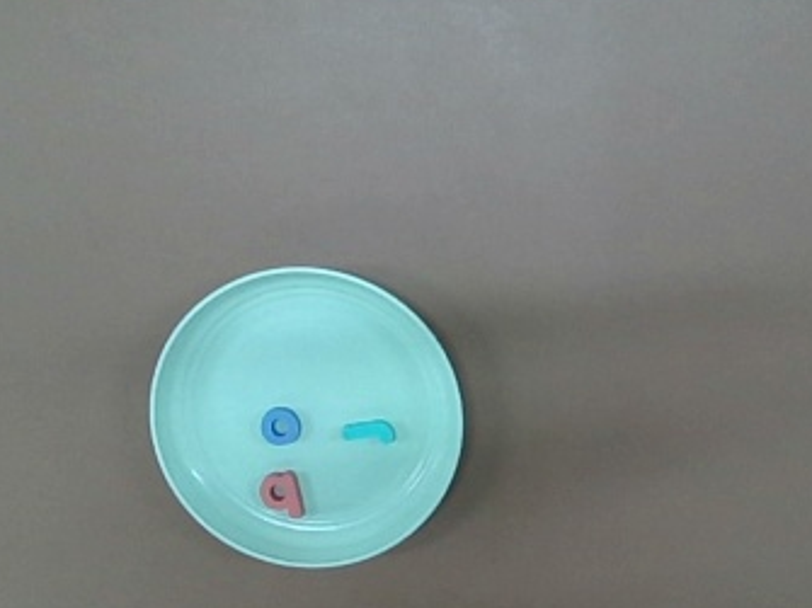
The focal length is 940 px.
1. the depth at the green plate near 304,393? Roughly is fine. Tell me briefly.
Relative to the camera, the green plate near 304,393 sits at a depth of 61 cm.
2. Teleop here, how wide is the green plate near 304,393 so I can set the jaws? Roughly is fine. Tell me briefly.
Side to side, the width of the green plate near 304,393 is about 20 cm.
